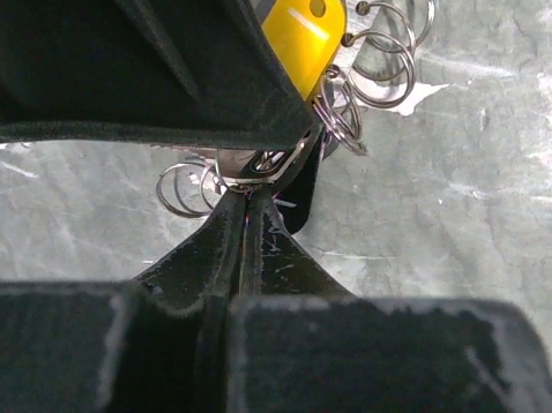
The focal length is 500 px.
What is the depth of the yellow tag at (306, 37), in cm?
14.3
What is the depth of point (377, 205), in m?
0.159
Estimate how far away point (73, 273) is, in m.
0.189
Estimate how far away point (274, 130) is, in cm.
13.0
